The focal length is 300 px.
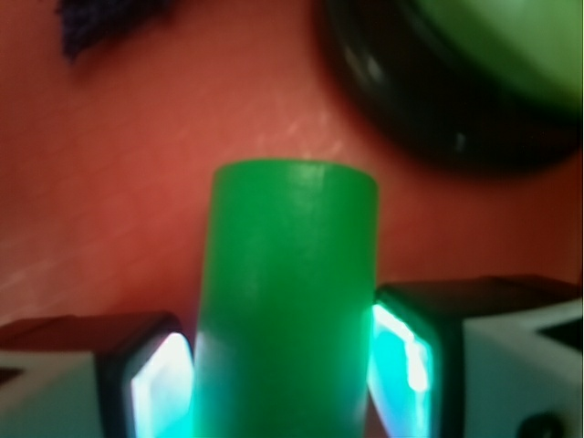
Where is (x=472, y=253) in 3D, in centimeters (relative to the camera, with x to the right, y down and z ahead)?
(6.7, 1.0, 10.0)

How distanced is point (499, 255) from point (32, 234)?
0.507 feet

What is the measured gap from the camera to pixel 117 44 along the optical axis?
96 millimetres

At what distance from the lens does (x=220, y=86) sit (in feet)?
0.32

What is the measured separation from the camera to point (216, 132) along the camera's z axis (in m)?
0.10

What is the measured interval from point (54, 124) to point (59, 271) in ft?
0.15

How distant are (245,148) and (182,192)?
2.5cm

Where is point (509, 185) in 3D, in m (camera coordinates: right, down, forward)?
(0.084, -0.014, 0.103)

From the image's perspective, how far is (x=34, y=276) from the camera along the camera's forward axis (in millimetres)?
87

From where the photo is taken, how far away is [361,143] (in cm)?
10.0

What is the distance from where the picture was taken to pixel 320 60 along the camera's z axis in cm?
10.1

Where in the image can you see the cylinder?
[287, 301]

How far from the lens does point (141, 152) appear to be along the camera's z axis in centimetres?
9.4

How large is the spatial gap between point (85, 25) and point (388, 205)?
0.385 ft

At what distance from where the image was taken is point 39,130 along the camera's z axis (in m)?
0.09
